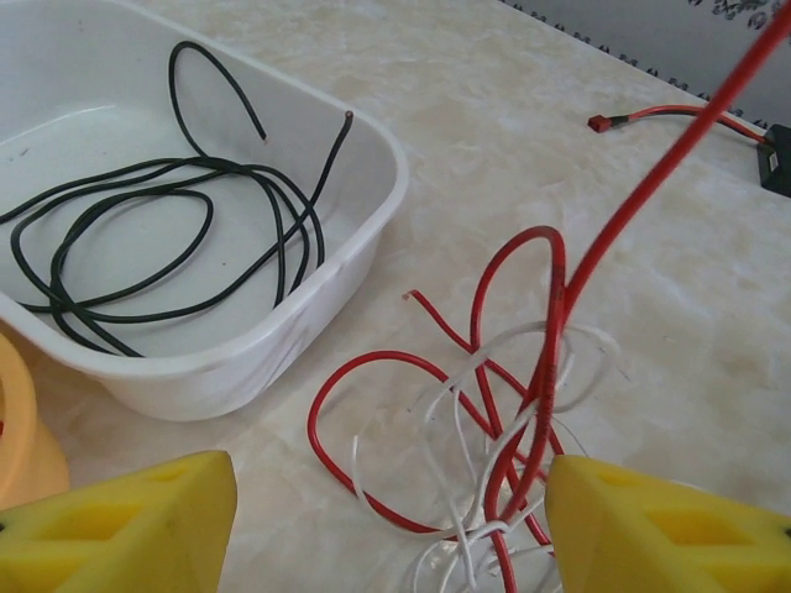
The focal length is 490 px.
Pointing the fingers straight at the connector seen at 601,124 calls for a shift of 159 mm to the right and 32 mm up.
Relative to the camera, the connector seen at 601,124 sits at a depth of 366 mm.
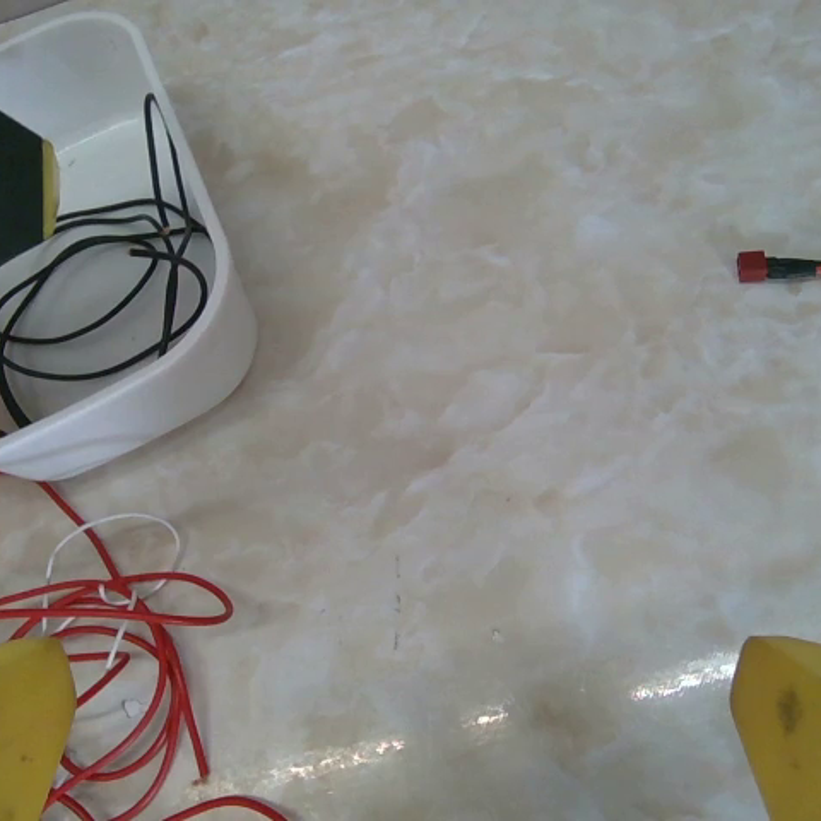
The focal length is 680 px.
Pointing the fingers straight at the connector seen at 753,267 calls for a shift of 156 mm to the right and 4 mm up.
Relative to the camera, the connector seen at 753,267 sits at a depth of 294 mm.
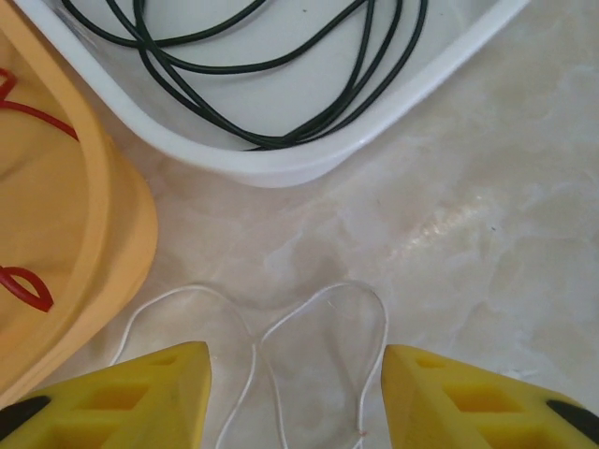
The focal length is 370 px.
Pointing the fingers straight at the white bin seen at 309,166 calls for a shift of 3 mm to the right and 45 mm up.
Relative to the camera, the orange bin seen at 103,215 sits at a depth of 90 mm.
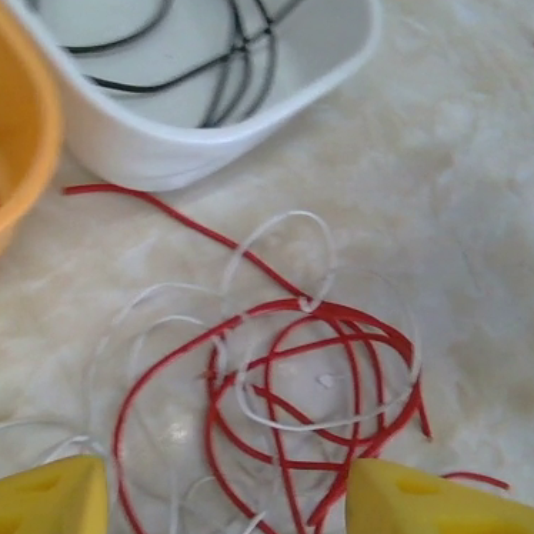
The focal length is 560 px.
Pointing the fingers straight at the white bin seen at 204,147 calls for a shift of 8 mm to the left and 26 mm up.
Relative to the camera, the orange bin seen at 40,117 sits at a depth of 179 mm.
